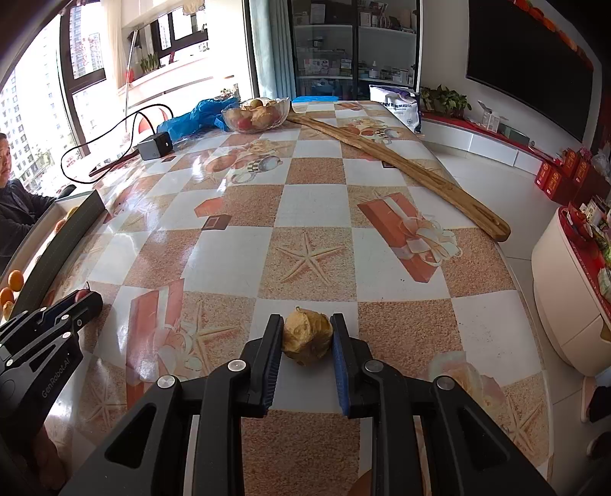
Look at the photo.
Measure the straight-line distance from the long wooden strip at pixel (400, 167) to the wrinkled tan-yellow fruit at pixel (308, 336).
21.5 cm
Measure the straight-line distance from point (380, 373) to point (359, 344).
2.2 cm
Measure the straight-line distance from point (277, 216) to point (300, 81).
172.7 cm
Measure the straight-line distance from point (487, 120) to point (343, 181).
219.2 cm
